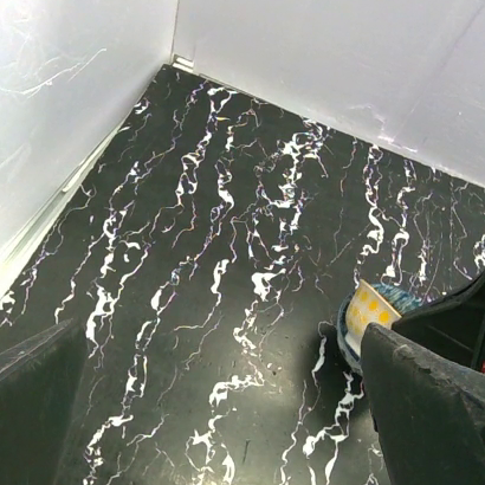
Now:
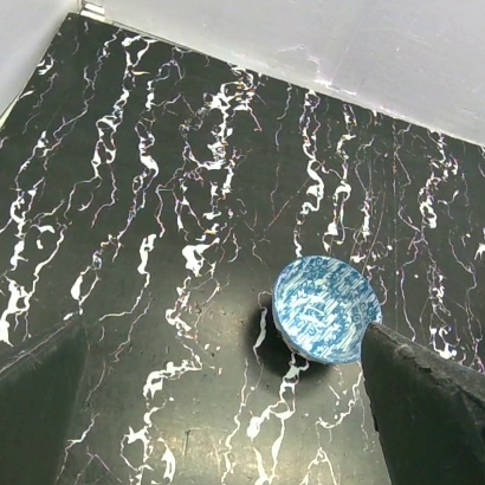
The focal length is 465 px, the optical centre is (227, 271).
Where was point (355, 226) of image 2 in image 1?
[412, 271]
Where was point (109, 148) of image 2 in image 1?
[191, 181]
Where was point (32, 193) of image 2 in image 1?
[123, 213]
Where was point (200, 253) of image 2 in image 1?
[267, 281]
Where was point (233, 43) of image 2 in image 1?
[306, 98]
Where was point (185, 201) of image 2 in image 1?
[256, 233]
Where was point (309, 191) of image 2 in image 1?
[369, 234]
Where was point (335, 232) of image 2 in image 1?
[393, 274]
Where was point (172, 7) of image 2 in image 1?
[254, 65]
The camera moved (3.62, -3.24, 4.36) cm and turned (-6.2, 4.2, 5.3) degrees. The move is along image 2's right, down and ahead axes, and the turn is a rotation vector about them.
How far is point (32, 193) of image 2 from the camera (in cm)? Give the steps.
In image 1: (123, 213)
Lens distortion: small
Without the rotation = (123, 213) rotated by (6.2, -4.2, -5.3) degrees = (77, 171)
Parallax in x = 77 - 32 = 45 px
Pixels from centre = 77 - 227 = -150 px
Depth = (focal length * move right - pixels from centre * move ahead) / parallax = (465 * 3.62 - (-150) * 4.36) / 45 = (1683.3 - (-654)) / 45 = 2337.3 / 45 = 51.9 cm
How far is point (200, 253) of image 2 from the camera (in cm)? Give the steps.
In image 1: (267, 281)
Lens distortion: small
Without the rotation = (267, 281) rotated by (6.2, -4.2, -5.3) degrees = (231, 229)
Parallax in x = 231 - 200 = 31 px
Pixels from centre = 231 - 227 = 4 px
Depth = (focal length * move right - pixels from centre * move ahead) / parallax = (465 * 3.62 - 4 * 4.36) / 31 = (1683.3 - 17.44) / 31 = 1665.86 / 31 = 53.7 cm
